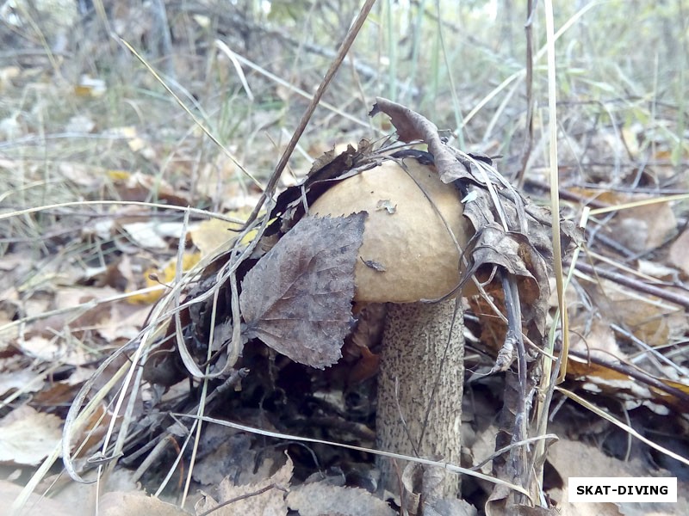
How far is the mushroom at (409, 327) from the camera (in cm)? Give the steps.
Endpoints: (375, 167), (458, 463)
Physical size ≈ 10.7 cm
Size in the image = √((458 − 375)² + (463 − 167)²) = 307 px
Focal length ≈ 480 px
Distance from the camera = focal length × physical size ÷ size in the image = 480 × 10.7 ÷ 307 = 16.7 cm
